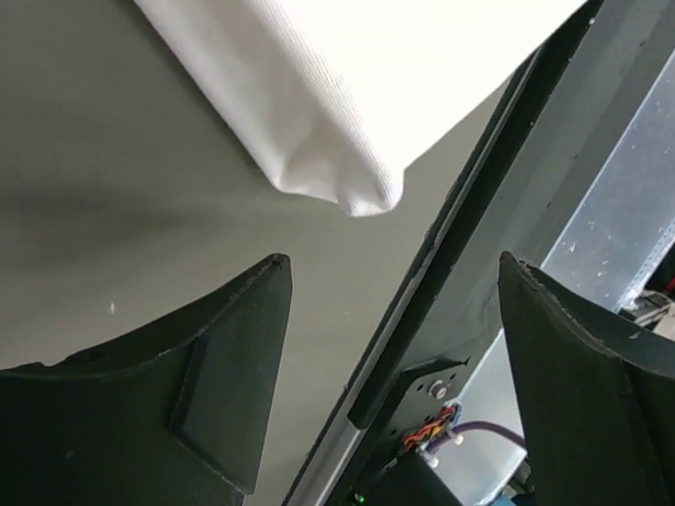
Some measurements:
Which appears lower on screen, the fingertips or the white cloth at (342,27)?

The fingertips are lower in the photo.

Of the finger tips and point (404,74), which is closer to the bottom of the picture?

The finger tips are nearer the bottom of the picture than point (404,74).

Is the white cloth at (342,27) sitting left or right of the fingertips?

Confirmed: left.

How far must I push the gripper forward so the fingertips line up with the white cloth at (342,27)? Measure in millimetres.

Around 19 millimetres forward.

